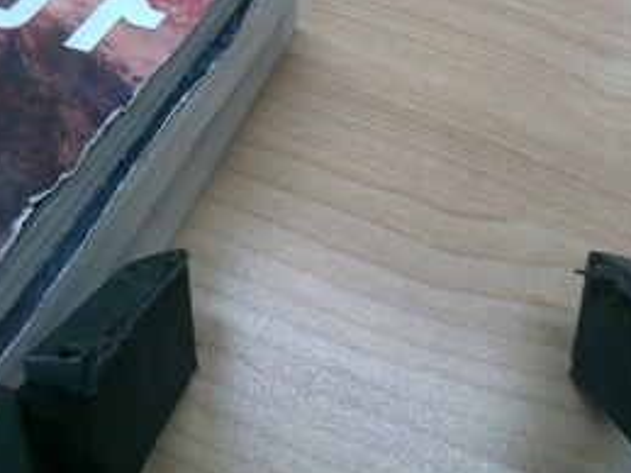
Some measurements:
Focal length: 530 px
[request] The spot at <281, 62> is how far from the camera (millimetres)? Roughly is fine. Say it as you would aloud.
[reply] One hundred forty-four millimetres
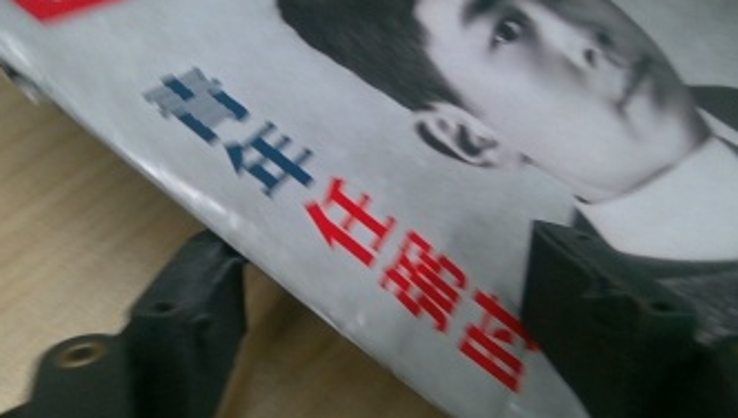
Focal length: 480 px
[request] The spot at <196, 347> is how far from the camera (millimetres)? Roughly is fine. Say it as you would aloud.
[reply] Sixty-eight millimetres
